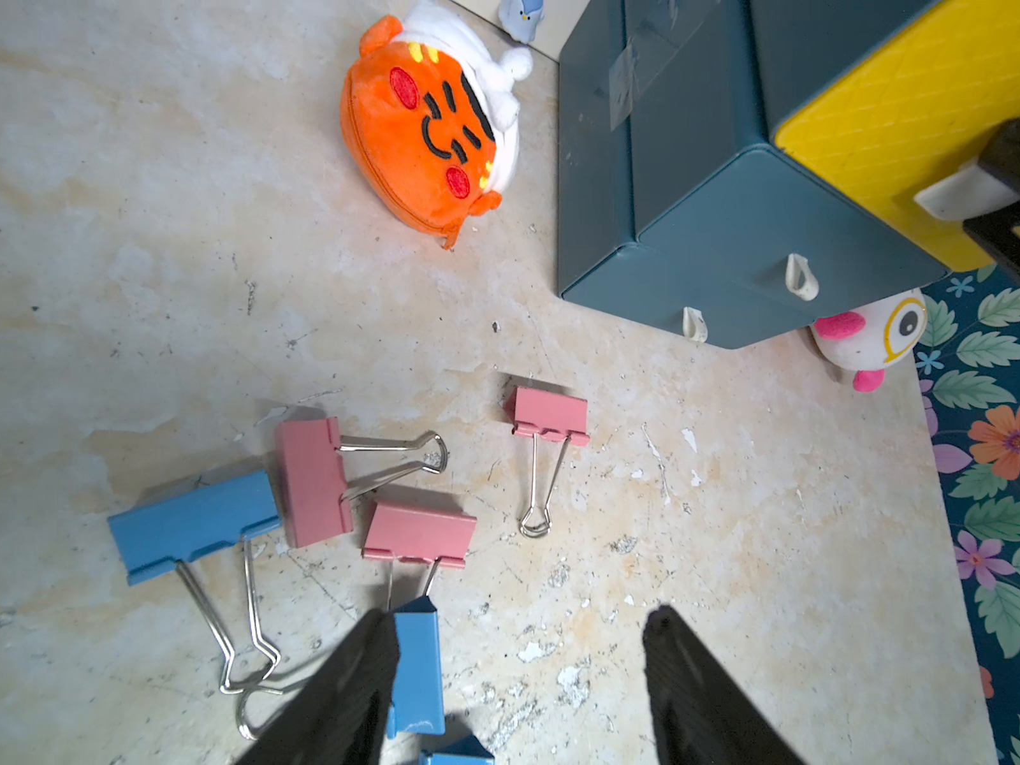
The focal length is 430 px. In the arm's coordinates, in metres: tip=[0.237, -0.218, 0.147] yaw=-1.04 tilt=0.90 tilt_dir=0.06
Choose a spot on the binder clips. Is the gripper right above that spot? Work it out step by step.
Binder clips: at (418, 533)
Where the gripper would land: (388, 573)
Offset right in the image ≈ 0.010 m
Offset up in the image ≈ 0.017 m
Image right, in the arm's axes = (cos(yaw), sin(yaw)) = (cos(-1.04), sin(-1.04)) = (0.506, -0.862)
Image up, in the arm's axes = (-sin(yaw), cos(yaw)) = (0.862, 0.506)
Move = offset right × image right + offset up × image up = 0.010 × (0.506, -0.862) + 0.017 × (0.862, 0.506) = (0.020, 0.000) m
New position = tip + move = (0.237, -0.218) + (0.020, 0.000) = (0.257, -0.218) m
Distance to move = √(0.020² + 0.000²) = 0.02000 m
Lined up (within 0.02 m)? 0.02000 ≥ 0.02, so no
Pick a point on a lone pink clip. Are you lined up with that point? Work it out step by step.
Lone pink clip: at (549, 412)
Where the gripper would land: (388, 573)
Offset right in the image ≈ 0.081 m
Offset up in the image ≈ 0.080 m
Image right, in the arm's axes = (cos(yaw), sin(yaw)) = (cos(-1.04), sin(-1.04)) = (0.506, -0.862)
Image up, in the arm's axes = (-sin(yaw), cos(yaw)) = (0.862, 0.506)
Move = offset right × image right + offset up × image up = 0.081 × (0.506, -0.862) + 0.080 × (0.862, 0.506) = (0.110, -0.029) m
New position = tip + move = (0.237, -0.218) + (0.110, -0.029) = (0.347, -0.247) m
Distance to move = √(0.110² + (-0.029)²) = 0.114 m
Lined up (within 0.02 m)? 0.114 ≥ 0.02, so no
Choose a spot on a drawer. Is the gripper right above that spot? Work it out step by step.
Drawer: at (699, 199)
Where the gripper would land: (388, 573)
Offset right in the image ≈ 0.101 m
Offset up in the image ≈ 0.158 m
Image right, in the arm's axes = (cos(yaw), sin(yaw)) = (cos(-1.04), sin(-1.04)) = (0.506, -0.862)
Image up, in the arm's axes = (-sin(yaw), cos(yaw)) = (0.862, 0.506)
Move = offset right × image right + offset up × image up = 0.101 × (0.506, -0.862) + 0.158 × (0.862, 0.506) = (0.187, -0.007) m
New position = tip + move = (0.237, -0.218) + (0.187, -0.007) = (0.424, -0.225) m
Distance to move = √(0.187² + (-0.007)²) = 0.187 m
Lined up (within 0.02 m)? 0.187 ≥ 0.02, so no
